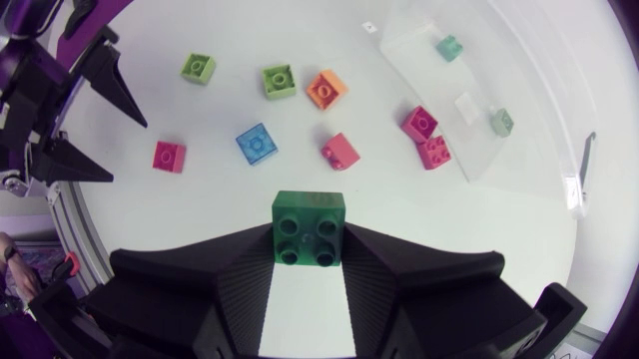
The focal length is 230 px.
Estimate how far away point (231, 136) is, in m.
0.240
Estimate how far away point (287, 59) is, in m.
0.252
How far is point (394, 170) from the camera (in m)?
0.248
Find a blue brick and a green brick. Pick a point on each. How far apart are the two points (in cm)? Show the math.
Blue brick: at (256, 143), depth ≈ 22.1 cm
Green brick: at (310, 212), depth ≈ 9.0 cm
Offset across the image ≈ 6.9 cm
Depth offset = 22.1 - 9.0 = 13.1 cm
Straight-line distance = √(offset across the image² + depth offset²) = √(6.9² + 13.1²) = 14.8 cm
